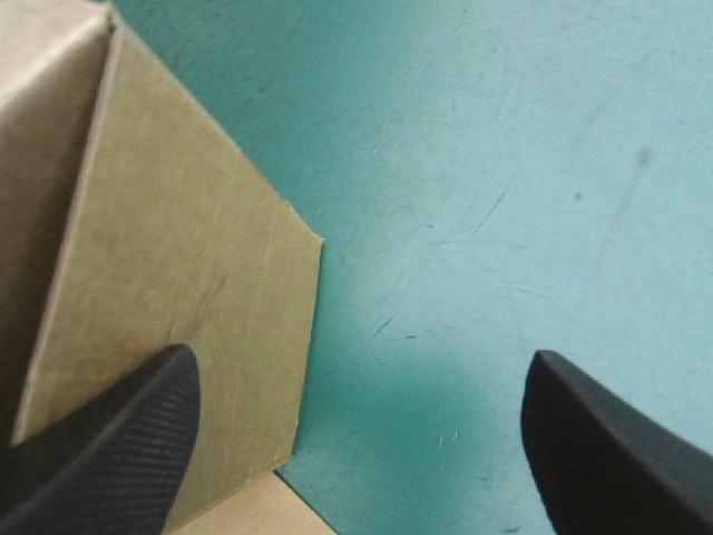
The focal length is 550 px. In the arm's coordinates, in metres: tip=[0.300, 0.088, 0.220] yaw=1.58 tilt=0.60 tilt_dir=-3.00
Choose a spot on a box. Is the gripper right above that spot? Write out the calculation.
Box: at (167, 269)
Where the gripper would land: (380, 378)
Error right in the image ~ -0.043 m
Error up in the image ~ 0.024 m
Image right, in the arm's axes = (cos(yaw), sin(yaw)) = (cos(1.58), sin(1.58)) = (-0.009, 1.000)
Image up, in the arm's axes = (-sin(yaw), cos(yaw)) = (-1.000, -0.009)
Move = error right * image right + error up * image up = -0.043 * (-0.009, 1.000) + 0.024 * (-1.000, -0.009) = (-0.024, -0.043) m
Target = tip + move = (0.300, 0.088) + (-0.024, -0.043) = (0.276, 0.045) m
Distance to move = sqrt((-0.024)**2 + (-0.043)**2) = 0.049 m
Lined up (within 0.02 m)? 0.049 >= 0.02, so no
